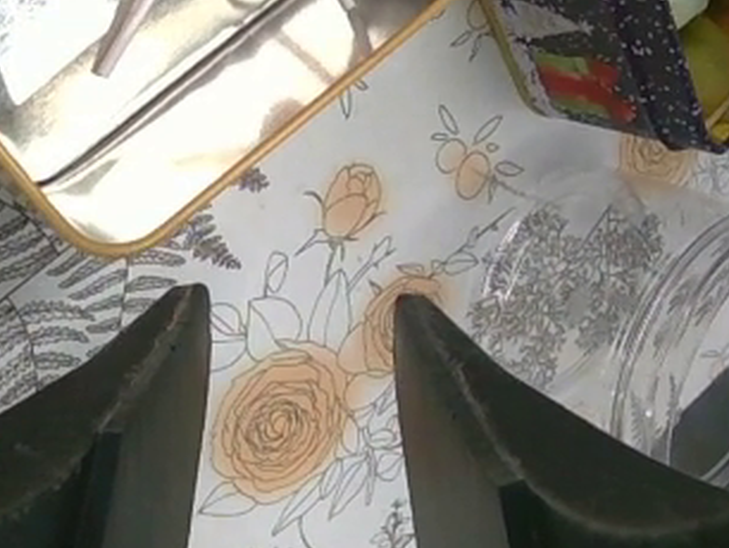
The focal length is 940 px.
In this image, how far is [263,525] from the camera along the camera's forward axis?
240mm

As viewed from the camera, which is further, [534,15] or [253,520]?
[253,520]

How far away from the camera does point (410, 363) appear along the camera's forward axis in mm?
127

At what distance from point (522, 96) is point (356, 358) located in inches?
3.20

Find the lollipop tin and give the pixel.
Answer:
(279,96)

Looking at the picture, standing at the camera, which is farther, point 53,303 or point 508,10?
point 508,10

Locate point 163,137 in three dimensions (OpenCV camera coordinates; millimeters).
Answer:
(-40, -27, 180)

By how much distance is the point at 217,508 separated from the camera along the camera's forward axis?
0.229 m

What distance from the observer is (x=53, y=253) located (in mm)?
184

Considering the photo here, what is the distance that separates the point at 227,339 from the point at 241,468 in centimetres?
3.5

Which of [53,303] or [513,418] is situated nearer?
[513,418]

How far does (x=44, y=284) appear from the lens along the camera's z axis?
0.185 meters

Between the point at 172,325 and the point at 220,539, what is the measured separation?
0.403 feet

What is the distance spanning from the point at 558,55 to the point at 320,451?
0.376 ft

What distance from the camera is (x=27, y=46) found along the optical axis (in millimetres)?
167

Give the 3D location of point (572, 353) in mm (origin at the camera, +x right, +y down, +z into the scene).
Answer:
(64, 24, 294)

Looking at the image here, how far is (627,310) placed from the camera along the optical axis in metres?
0.305

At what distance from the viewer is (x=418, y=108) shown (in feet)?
0.749
